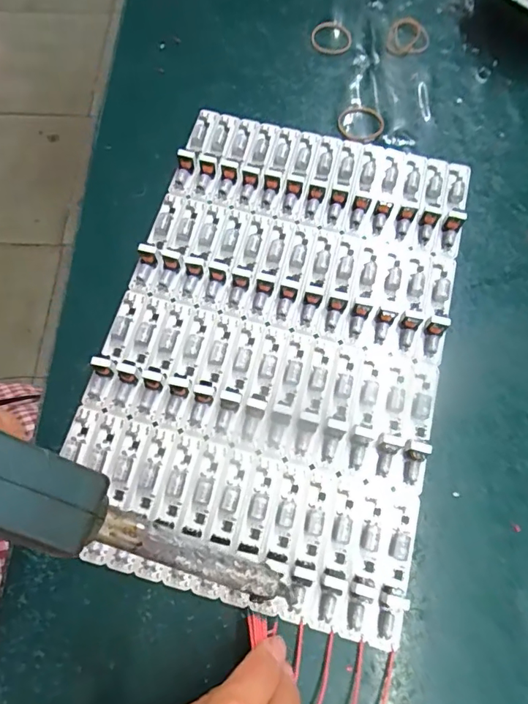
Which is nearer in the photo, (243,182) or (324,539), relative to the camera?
(324,539)

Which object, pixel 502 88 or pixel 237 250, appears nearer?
pixel 237 250

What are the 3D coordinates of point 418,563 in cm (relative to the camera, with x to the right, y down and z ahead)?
(7.9, 10.8, 24.6)

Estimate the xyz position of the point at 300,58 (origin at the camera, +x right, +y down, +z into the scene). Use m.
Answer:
(0.028, -0.220, 0.359)

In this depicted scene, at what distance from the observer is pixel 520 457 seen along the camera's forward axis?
0.263m

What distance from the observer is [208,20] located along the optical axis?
372 millimetres

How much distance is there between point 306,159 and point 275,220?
0.169ft

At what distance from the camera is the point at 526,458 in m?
0.262

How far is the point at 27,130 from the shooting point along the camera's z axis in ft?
4.077

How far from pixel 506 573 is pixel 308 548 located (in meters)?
0.101

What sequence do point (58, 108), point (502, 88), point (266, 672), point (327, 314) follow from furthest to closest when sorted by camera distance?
point (58, 108), point (502, 88), point (327, 314), point (266, 672)

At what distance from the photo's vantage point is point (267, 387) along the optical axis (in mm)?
276

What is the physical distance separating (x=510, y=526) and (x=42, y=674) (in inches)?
9.53

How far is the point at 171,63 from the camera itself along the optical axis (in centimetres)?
36.3

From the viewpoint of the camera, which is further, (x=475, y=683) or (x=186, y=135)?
(x=186, y=135)

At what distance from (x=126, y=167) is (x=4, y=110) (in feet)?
3.972

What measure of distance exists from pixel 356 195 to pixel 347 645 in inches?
10.16

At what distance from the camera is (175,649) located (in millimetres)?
231

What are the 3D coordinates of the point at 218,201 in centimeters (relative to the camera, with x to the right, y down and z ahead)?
(-3.0, -9.9, 31.7)

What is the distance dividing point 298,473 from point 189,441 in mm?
62

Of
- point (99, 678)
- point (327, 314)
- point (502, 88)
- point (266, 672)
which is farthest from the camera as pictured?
point (502, 88)

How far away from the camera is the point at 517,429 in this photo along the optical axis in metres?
0.268

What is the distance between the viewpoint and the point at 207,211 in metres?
0.316
